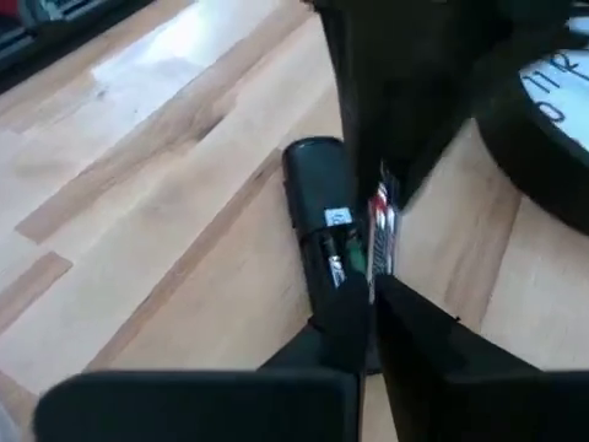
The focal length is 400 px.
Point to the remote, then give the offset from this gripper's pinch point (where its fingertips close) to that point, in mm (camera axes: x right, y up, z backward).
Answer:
[324,227], offset (-7, 17, -88)

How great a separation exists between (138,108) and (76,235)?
0.339ft

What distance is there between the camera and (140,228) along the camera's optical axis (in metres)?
0.23

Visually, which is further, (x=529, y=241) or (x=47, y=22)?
(x=47, y=22)

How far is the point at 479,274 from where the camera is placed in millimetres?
201

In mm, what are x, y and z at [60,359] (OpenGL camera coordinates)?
(-105, -63, -190)

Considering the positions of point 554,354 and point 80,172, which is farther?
point 80,172

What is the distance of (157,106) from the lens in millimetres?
288

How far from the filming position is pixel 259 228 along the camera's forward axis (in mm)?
226

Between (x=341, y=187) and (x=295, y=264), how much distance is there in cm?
4.8

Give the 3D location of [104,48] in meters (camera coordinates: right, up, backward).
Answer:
(-0.148, 0.136, -0.329)

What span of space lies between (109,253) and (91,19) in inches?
8.14

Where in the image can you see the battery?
(379, 221)

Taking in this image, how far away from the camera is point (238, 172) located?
25.1cm

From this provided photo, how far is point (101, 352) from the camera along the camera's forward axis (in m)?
0.19

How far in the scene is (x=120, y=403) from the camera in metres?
0.04

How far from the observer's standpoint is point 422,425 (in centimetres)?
6.4
